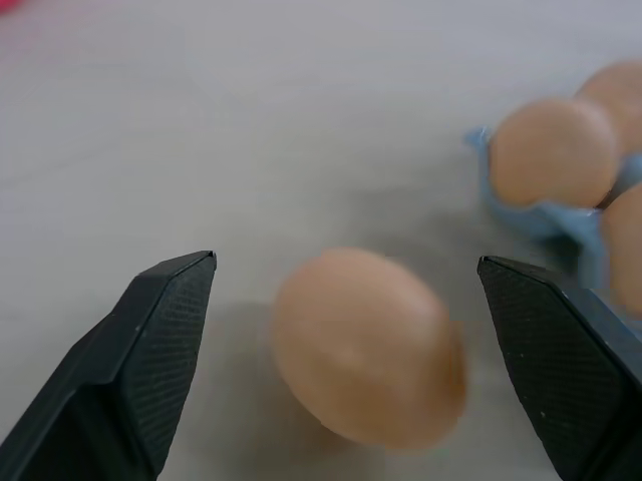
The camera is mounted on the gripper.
1. So how far away from us is the spot at <202, 262> in this picture (cm)?
9.4 cm
2. Find out if the spot at <599, 337> is farther than 10 cm from the camera
Write 1 for yes and 0 for no.
0
3. What's the distance from my viewpoint to the spot at <330, 288> (cm)?
8.9 cm
4. Depth order question: does the spot at <414, 444> come after the spot at <639, 455> going away from the camera? Write 1 for yes and 0 for no.
1
5. How far from the camera would you say the spot at <154, 280> is (cm)?
7.3 cm
